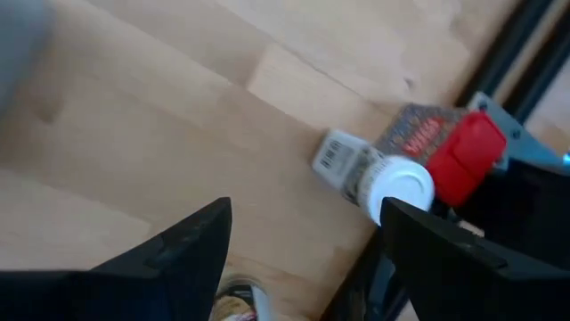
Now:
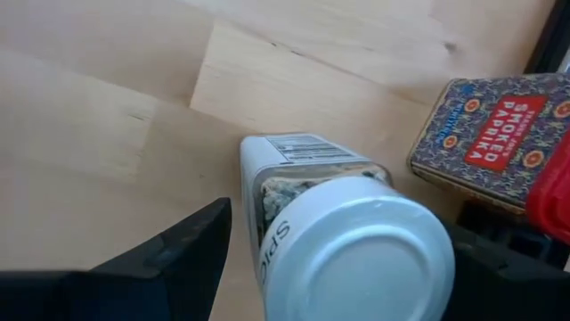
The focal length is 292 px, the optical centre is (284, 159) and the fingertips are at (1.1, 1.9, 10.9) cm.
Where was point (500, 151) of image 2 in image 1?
[419, 146]
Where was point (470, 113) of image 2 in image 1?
[411, 124]
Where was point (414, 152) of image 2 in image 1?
[377, 143]
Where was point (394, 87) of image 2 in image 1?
[372, 101]
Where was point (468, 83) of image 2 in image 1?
[415, 107]
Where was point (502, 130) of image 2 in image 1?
[423, 135]
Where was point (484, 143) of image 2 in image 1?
[413, 141]
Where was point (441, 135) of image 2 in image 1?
[393, 135]
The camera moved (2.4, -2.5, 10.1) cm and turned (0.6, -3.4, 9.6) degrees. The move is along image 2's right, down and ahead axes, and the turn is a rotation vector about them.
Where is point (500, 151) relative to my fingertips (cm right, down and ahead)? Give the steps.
In image 1: (419, 146)
Lens distortion: small
With the camera's turn undone = (419, 146) rotated by (-0.6, 3.4, -9.6) degrees = (436, 124)
Shift in x = 436 - 500 = -64 px
Pixels from centre = 436 - 284 = 152 px
Depth = (focal length * move right - pixels from centre * move ahead) / shift = (292 * 2.4 - 152 * 10.1) / (-64) = (700.8 - 1535.2) / (-64) = -834.4 / (-64) = 13.0 cm
Right of the camera = (x - centre x) * depth / focal length = (500 - 284) * 13.0 / 292 = 9.6 cm
Down from the camera = (y - centre y) * depth / focal length = (151 - 159) * 13.0 / 292 = -0.4 cm
From the fingertips = (right, down, depth) - fingertips = (9.6, -0.4, 13.0) - (1.1, 1.9, 10.9) = (8.5, -2.3, 2.1) cm
Would the fingertips close on that exact spot? no
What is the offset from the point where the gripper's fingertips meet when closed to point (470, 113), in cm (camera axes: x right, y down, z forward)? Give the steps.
In image 1: (411, 124)
Lens distortion: small
With the camera's turn undone = (411, 124) rotated by (-0.6, 3.4, -9.6) degrees = (424, 103)
Shift in x = 424 - 470 = -46 px
Pixels from centre = 424 - 284 = 140 px
Depth = (focal length * move right - pixels from centre * move ahead) / shift = (292 * 2.4 - 140 * 10.1) / (-46) = (700.8 - 1414) / (-46) = -713.2 / (-46) = 15.5 cm
Right of the camera = (x - centre x) * depth / focal length = (470 - 284) * 15.5 / 292 = 9.9 cm
Down from the camera = (y - centre y) * depth / focal length = (113 - 159) * 15.5 / 292 = -2.4 cm
From the fingertips = (right, down, depth) - fingertips = (9.9, -2.4, 15.5) - (1.1, 1.9, 10.9) = (8.8, -4.3, 4.6) cm
Would the fingertips close on that exact spot? no
